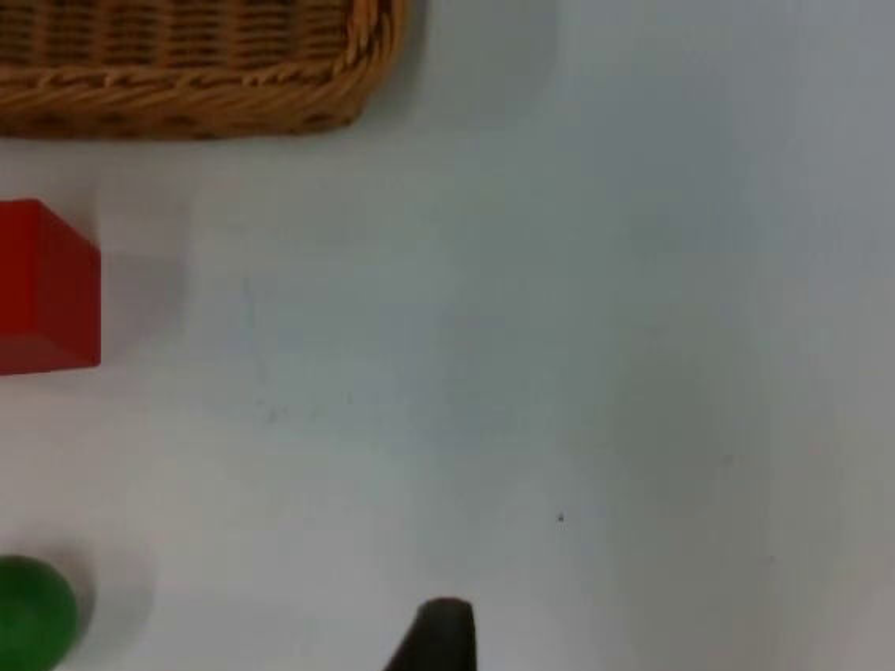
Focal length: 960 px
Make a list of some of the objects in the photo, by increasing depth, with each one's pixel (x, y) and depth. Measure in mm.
brown wicker basket: [70, 68]; 324 mm
red block: [49, 273]; 338 mm

